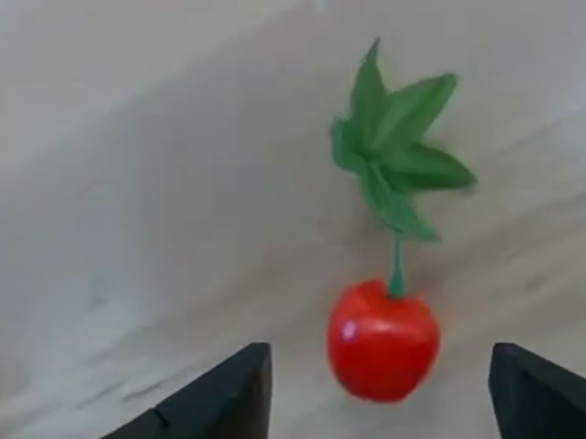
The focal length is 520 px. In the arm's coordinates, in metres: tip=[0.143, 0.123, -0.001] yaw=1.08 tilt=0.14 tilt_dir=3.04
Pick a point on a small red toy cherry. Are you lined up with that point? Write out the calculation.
Small red toy cherry: pixel (382, 341)
Where the gripper would land: (392, 369)
Gap right in the picture ≈ -0.002 m
Gap up in the picture ≈ 0.006 m
Picture right, in the arm's axes = (cos(yaw), sin(yaw)) = (cos(1.08), sin(1.08)) = (0.471, 0.882)
Picture up, in the arm's axes = (-sin(yaw), cos(yaw)) = (-0.882, 0.471)
Move = gap right * picture right + gap up * picture up = -0.002 * (0.471, 0.882) + 0.006 * (-0.882, 0.471) = (-0.006, 0.001) m
Target = tip + move = (0.143, 0.123) + (-0.006, 0.001) = (0.137, 0.124) m
Distance to move = sqrt((-0.006)^2 + 0.001^2) = 0.006 m
Lined up (within 0.02 m)? 0.006 < 0.02, so yes
